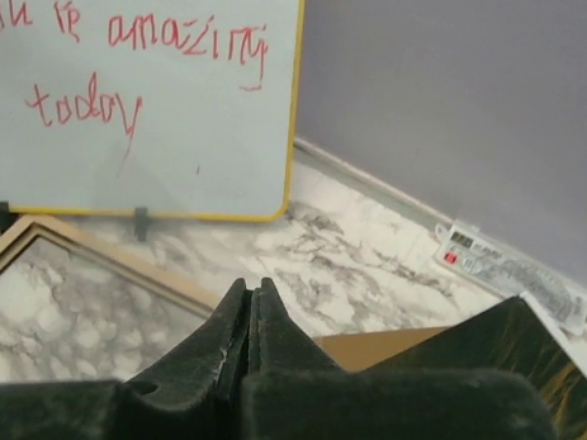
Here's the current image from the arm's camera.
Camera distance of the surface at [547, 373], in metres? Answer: 0.518 metres
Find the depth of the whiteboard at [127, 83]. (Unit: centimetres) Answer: 51.4 centimetres
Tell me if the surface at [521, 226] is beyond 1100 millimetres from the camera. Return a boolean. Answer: false
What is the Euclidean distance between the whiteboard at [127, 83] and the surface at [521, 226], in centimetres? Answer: 47.4 centimetres
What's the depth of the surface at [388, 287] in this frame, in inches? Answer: 22.3 inches
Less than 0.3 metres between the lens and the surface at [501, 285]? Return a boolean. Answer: false
